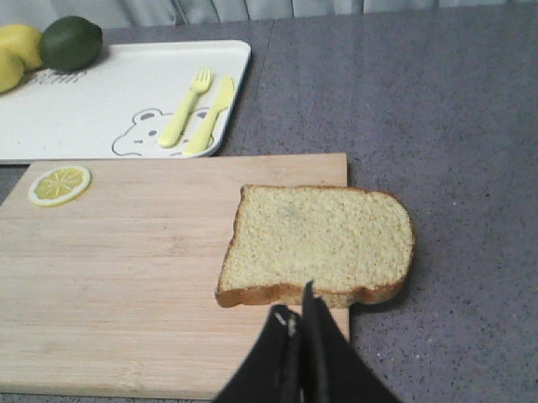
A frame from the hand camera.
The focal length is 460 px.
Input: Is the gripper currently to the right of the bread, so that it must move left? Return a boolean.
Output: false
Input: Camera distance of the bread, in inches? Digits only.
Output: 13.8
